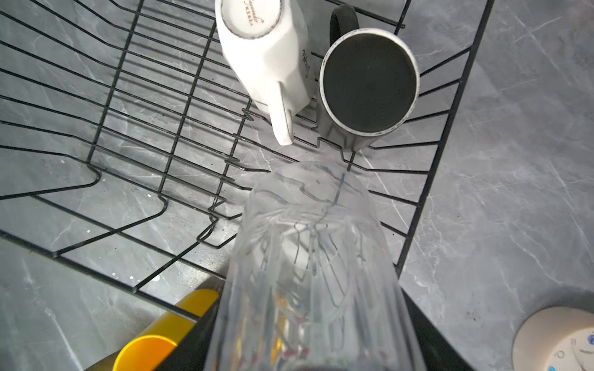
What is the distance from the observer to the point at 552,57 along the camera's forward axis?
274 millimetres

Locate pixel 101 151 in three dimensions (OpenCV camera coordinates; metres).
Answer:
(-0.306, -0.037, 0.302)

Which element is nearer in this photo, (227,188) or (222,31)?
(222,31)

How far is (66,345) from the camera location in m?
0.304

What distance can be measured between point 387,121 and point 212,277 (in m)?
0.294

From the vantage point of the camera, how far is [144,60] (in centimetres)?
29.8

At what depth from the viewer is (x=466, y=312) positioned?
27.4cm

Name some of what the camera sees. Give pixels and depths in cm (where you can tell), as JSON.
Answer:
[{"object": "clear glass", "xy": [308, 257]}, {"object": "black mug", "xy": [370, 83], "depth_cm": 16.2}, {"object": "upturned white mug", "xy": [266, 54], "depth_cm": 15.7}]

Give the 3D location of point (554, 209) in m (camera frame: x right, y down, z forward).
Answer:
(0.318, 0.038, 0.271)

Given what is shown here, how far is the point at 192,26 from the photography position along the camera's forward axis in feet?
0.969

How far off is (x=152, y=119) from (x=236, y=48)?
0.732 feet

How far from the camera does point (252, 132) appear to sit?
0.289m

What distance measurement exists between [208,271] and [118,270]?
0.182 metres

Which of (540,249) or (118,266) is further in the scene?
(118,266)

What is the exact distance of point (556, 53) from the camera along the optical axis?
0.274 m

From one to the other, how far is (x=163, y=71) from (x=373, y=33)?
295 mm

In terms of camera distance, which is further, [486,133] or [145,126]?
[145,126]

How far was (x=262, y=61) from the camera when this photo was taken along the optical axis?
0.161 m
